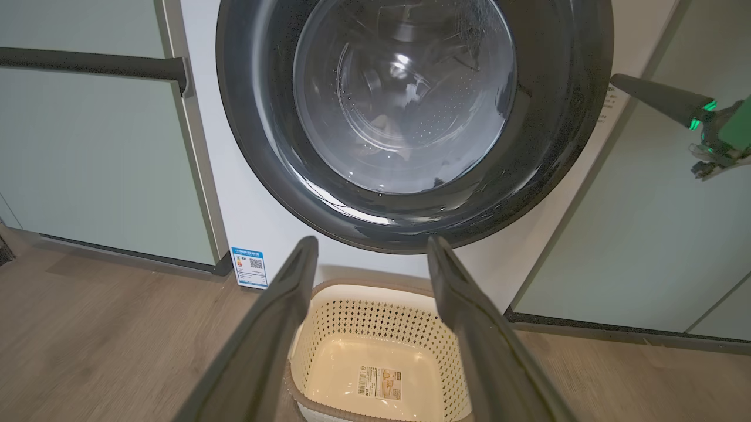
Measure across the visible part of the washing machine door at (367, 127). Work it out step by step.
Physical size ≈ 48.1 cm
Edge pixels: (230, 127), (594, 127)
Size in the image = 594 - 230 = 364 px
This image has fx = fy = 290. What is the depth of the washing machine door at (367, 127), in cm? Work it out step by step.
Distance = focal length · physical size / size in the image = 290 · 48.1 / 364 = 38.3 cm
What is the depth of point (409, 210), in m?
0.466
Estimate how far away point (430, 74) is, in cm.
39.4
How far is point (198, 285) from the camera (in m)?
0.679
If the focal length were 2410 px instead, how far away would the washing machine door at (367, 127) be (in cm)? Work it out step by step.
Distance = focal length · physical size / size in the image = 2410 · 48.1 / 364 = 318.5 cm
